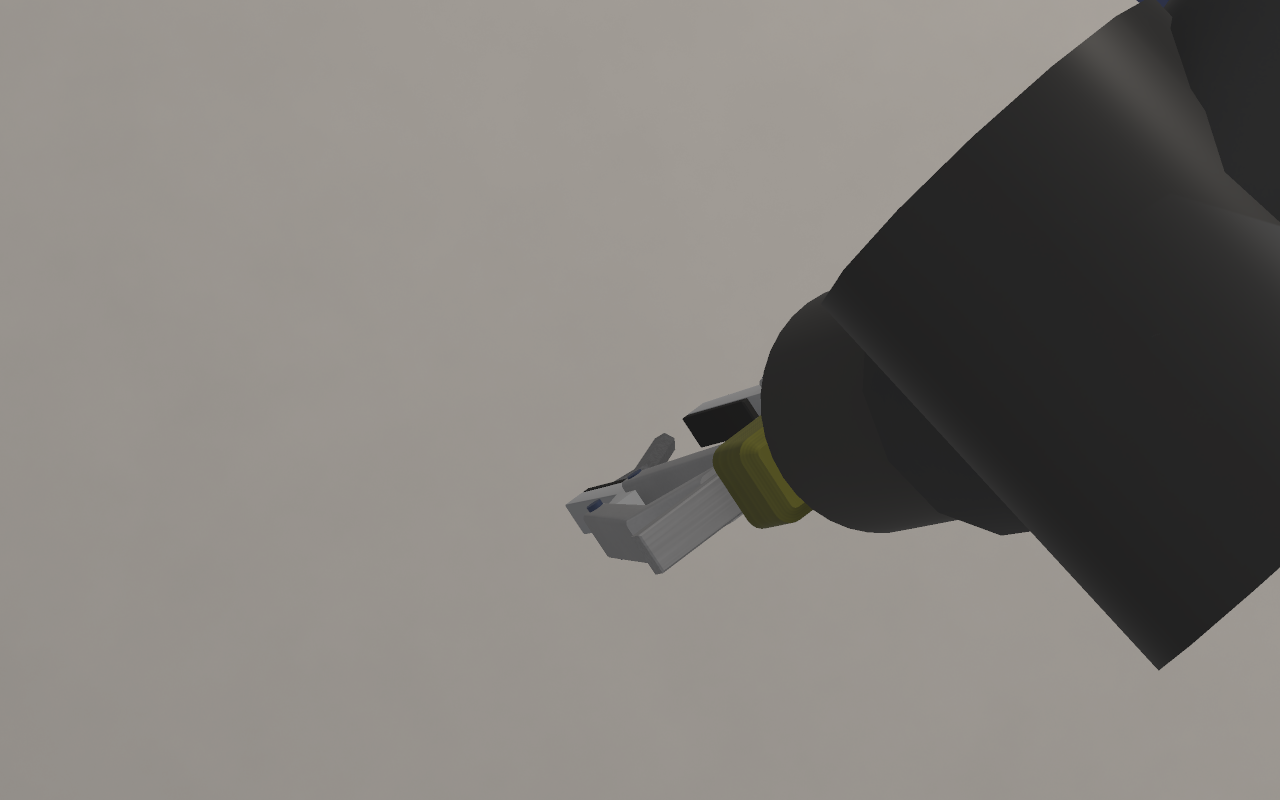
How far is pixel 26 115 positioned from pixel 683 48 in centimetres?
35.6

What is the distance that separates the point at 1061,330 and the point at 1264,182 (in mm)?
54

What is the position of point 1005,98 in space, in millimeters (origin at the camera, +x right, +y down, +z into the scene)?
(197, -163, 2057)

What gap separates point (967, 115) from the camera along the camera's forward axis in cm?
205.5

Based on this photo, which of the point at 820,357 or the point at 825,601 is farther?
the point at 825,601

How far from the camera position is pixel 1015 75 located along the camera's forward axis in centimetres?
205.9

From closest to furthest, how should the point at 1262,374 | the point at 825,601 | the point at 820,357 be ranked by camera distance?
the point at 1262,374
the point at 820,357
the point at 825,601

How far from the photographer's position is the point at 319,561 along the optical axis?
79.42 inches

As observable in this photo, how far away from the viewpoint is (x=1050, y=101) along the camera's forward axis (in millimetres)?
803

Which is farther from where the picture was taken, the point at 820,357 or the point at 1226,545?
the point at 820,357

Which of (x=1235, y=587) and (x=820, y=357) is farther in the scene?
(x=820, y=357)

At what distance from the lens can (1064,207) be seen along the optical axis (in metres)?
0.799

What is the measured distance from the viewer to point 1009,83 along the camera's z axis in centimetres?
205.8

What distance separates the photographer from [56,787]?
1.999 m

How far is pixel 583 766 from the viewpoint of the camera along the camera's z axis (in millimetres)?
2000

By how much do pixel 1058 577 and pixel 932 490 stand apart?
1.139 metres

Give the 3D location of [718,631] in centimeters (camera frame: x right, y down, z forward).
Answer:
(4.1, 12.2, 201.2)

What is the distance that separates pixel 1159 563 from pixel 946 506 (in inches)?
3.68

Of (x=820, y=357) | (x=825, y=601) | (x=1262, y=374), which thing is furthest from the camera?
(x=825, y=601)

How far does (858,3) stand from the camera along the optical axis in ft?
6.774

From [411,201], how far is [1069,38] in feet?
1.203

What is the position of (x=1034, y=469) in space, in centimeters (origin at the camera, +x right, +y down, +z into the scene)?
(8.5, 1.5, 81.7)

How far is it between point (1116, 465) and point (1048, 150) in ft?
0.223
